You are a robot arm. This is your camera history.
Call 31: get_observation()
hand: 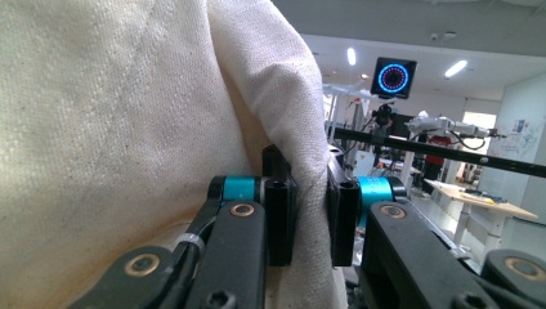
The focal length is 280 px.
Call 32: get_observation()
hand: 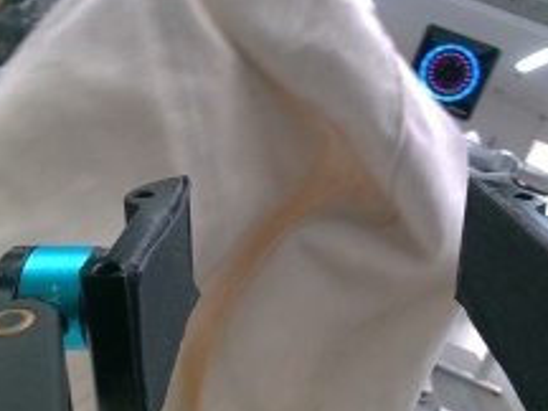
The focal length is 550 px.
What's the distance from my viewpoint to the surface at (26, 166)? Along the camera's viewing axis, the surface at (26, 166) is 0.16 m out.
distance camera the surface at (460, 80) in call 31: As far as I can tell, the surface at (460, 80) in call 31 is 4.82 m from the camera.
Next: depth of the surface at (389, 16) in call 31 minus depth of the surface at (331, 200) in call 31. The front-to-back separation from the surface at (331, 200) in call 31 back to the surface at (389, 16) in call 31 is 4.29 m.
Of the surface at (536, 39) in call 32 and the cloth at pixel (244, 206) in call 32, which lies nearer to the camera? Of the cloth at pixel (244, 206) in call 32 and the surface at (536, 39) in call 32, the one nearer the lens is the cloth at pixel (244, 206) in call 32.
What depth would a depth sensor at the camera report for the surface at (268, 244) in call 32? The depth at the surface at (268, 244) in call 32 is 0.19 m.
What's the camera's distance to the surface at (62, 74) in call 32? The depth at the surface at (62, 74) in call 32 is 0.16 m.
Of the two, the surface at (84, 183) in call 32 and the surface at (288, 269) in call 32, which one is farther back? From the camera's viewpoint, the farther of the surface at (84, 183) in call 32 and the surface at (288, 269) in call 32 is the surface at (288, 269) in call 32.
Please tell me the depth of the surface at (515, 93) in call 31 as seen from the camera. The surface at (515, 93) in call 31 sits 4.70 m from the camera.
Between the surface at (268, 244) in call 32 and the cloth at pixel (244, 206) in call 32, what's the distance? From the surface at (268, 244) in call 32 to the cloth at pixel (244, 206) in call 32 it is 0.02 m.
